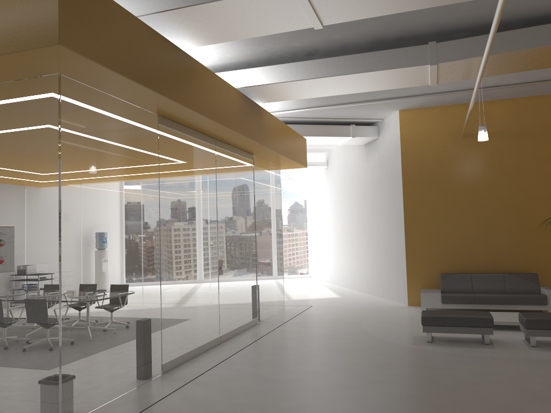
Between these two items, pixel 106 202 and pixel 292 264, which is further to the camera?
pixel 292 264

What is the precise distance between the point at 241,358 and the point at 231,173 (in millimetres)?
3213

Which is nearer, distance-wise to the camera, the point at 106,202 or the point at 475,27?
the point at 106,202

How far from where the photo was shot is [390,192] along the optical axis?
1160cm

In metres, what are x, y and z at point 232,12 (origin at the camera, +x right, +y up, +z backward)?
(-0.47, 2.10, -5.15)

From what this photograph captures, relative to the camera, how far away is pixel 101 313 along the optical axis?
4.93 metres

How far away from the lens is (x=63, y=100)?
456 cm

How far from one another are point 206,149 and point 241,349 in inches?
123

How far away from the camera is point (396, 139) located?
36.8 ft

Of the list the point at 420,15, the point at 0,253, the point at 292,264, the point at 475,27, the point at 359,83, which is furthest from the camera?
the point at 292,264

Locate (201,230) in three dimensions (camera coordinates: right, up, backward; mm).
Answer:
(-1111, -368, -7163)

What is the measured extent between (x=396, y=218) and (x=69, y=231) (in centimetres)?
829

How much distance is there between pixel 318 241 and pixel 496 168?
26.9 feet

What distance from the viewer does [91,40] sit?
424 centimetres

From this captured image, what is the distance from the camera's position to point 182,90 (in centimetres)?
576

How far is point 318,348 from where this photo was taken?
703 cm

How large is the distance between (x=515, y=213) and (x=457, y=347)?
180 inches

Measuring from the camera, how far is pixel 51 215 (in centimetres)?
446

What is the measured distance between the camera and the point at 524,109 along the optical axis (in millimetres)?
10247

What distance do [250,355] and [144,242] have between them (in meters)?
2.32

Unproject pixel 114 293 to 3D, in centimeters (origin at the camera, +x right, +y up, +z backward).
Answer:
(-173, -94, -515)

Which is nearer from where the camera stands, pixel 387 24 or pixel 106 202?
pixel 106 202

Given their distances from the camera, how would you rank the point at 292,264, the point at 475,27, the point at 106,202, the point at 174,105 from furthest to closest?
the point at 292,264 > the point at 475,27 > the point at 174,105 > the point at 106,202
